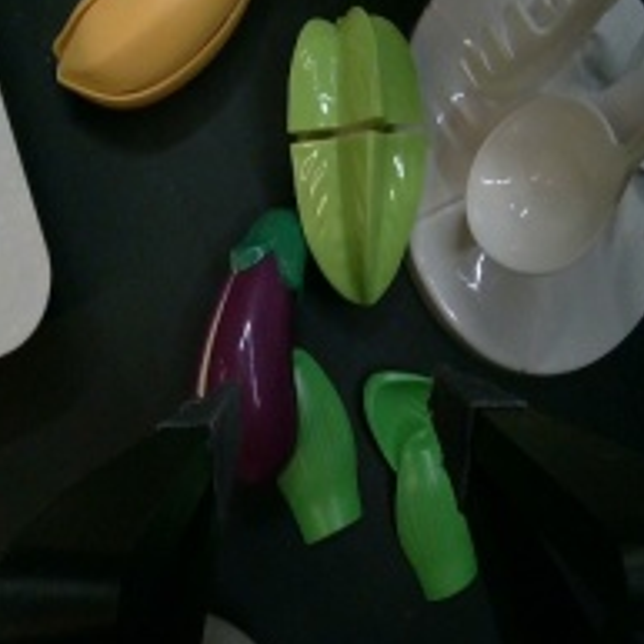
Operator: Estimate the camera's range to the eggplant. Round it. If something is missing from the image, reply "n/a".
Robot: approx. 18 centimeters
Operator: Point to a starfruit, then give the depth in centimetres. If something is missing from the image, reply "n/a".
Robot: (355, 145), 18 centimeters
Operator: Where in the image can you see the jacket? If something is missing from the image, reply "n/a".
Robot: n/a
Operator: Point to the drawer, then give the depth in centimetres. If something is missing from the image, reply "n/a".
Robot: n/a
